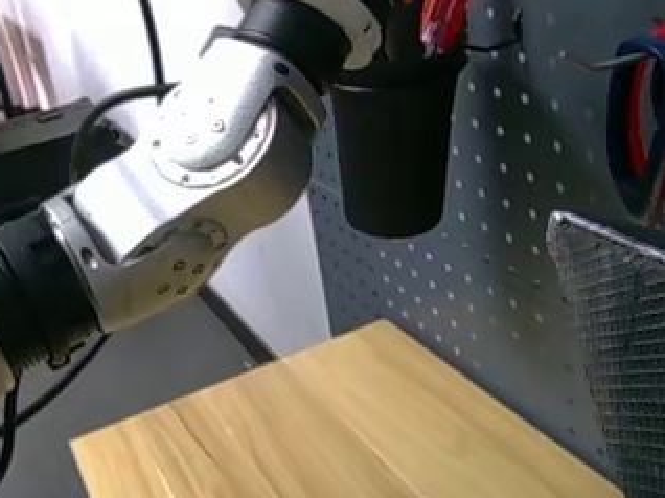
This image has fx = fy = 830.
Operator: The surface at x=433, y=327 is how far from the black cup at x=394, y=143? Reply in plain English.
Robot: I get 286 mm.
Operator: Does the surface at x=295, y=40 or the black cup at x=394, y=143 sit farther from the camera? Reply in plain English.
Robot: I'd go with the black cup at x=394, y=143.
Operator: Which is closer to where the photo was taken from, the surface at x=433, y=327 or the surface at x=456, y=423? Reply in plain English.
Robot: The surface at x=456, y=423, I think.
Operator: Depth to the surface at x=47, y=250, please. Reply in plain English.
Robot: About 301 mm from the camera.
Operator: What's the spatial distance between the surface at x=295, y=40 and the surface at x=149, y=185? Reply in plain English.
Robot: Roughly 82 mm.
